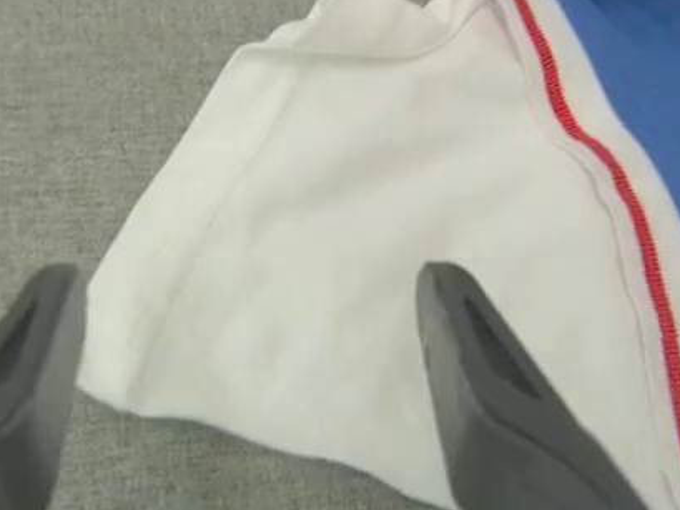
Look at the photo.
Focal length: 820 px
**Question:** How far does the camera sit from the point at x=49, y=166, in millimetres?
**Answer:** 189 mm

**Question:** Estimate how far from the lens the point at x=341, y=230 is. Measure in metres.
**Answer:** 0.185 m

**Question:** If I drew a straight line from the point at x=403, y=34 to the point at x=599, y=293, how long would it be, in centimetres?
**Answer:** 8.0 cm

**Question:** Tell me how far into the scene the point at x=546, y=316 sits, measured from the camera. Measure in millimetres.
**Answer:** 183 mm

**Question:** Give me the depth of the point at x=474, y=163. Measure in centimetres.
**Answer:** 19.9 cm

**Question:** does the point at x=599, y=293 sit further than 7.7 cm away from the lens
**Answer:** yep

